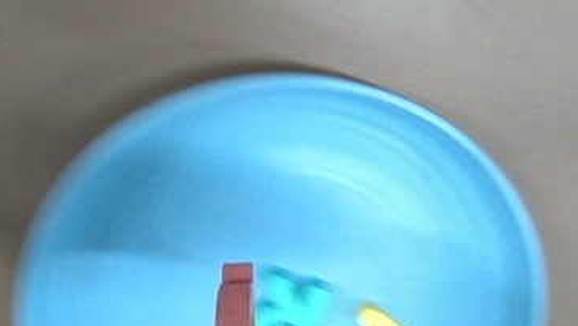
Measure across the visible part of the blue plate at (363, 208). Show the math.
Actual span ≈ 19.4 cm
Edges: (21, 259), (543, 271)
Span in the image = sqrt((543 - 21)^2 + (271 - 259)^2) = 522 px
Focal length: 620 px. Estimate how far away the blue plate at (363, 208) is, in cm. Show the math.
Distance from the camera = focal length * actual span / span in the image = 620 * 19.4 / 522 = 23.0 cm
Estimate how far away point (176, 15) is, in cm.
21.7
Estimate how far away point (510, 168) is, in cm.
24.2
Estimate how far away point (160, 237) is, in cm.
23.4
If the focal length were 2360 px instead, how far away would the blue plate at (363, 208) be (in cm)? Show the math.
Distance from the camera = focal length * actual span / span in the image = 2360 * 19.4 / 522 = 87.7 cm
